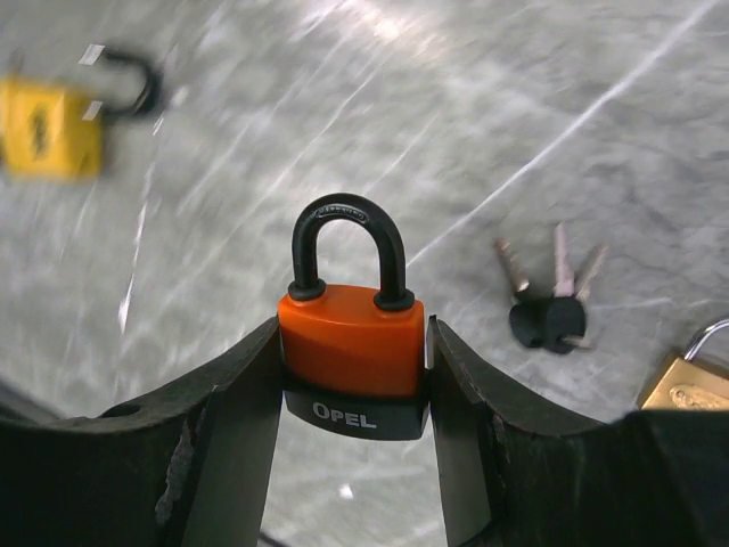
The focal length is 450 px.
Depth-wise, which is further back, the point at 138,427 or the point at 39,230? The point at 39,230.
The point at 633,154 further away than the point at 621,380? Answer yes or no. No.
Please tell me the depth of the point at 78,35 as seen from the camera. Report lengths in centimeters. Round it. 23 centimetres.
